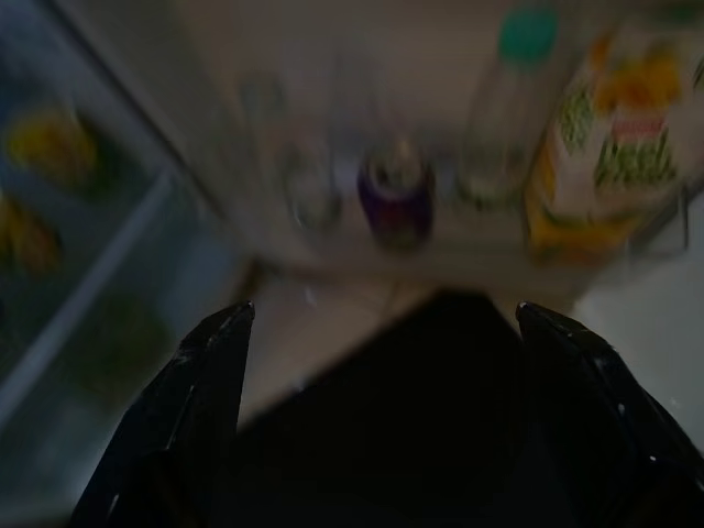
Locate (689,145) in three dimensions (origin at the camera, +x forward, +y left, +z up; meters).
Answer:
(0.235, -0.182, 0.065)

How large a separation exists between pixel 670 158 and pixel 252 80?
0.28 m

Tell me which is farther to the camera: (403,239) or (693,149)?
(403,239)

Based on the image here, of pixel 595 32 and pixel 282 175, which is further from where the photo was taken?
pixel 282 175

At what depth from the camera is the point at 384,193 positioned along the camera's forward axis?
1.060 ft

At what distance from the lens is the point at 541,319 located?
97 millimetres

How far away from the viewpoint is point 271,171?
41.1cm

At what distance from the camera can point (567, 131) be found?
25.2 cm

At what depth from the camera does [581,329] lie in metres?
0.09

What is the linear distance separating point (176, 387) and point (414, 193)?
0.917 ft

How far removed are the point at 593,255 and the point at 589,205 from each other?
88mm

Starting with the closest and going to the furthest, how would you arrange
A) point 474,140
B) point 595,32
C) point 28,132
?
point 595,32 < point 474,140 < point 28,132

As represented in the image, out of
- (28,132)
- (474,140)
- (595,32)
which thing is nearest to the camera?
(595,32)

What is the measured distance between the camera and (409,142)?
32.8 centimetres

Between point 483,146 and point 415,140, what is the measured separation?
0.05 meters

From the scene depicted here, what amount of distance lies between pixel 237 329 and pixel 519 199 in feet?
0.99

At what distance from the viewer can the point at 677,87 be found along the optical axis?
0.704 feet

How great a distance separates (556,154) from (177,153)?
337 mm

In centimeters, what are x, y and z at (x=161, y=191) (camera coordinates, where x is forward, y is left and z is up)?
(58.6, 26.1, 10.0)

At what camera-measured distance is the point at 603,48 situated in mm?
218

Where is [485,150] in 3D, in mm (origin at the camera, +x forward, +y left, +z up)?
(315, -95, 84)

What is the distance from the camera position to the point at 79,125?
483 mm

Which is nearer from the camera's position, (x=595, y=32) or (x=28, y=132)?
(x=595, y=32)
